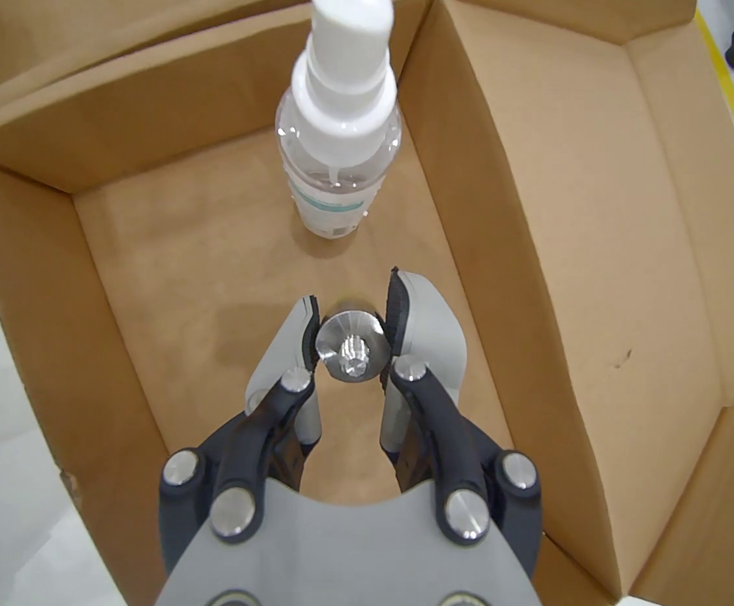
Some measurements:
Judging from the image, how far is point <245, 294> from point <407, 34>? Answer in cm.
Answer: 16.0 centimeters
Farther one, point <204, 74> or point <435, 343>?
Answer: Point <204, 74>
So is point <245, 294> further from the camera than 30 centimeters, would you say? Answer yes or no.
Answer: No
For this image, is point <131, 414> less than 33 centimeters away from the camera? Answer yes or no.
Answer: Yes
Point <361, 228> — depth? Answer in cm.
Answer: 19.0 centimeters
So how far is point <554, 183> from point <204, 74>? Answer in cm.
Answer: 16.5 centimeters
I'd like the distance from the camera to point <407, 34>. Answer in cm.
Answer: 14.3 centimeters
